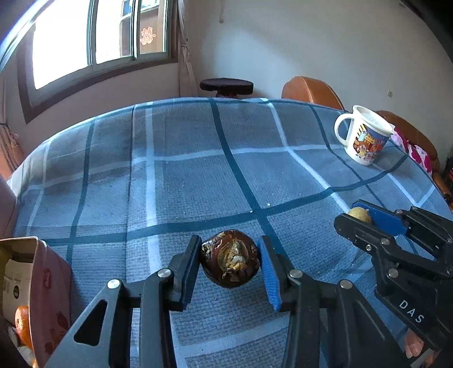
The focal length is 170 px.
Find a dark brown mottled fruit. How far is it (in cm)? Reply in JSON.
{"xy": [228, 256], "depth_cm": 9.8}
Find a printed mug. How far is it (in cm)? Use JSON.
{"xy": [368, 133], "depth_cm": 21.9}
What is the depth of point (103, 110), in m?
0.934
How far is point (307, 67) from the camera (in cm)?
163.7
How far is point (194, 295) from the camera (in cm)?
11.1
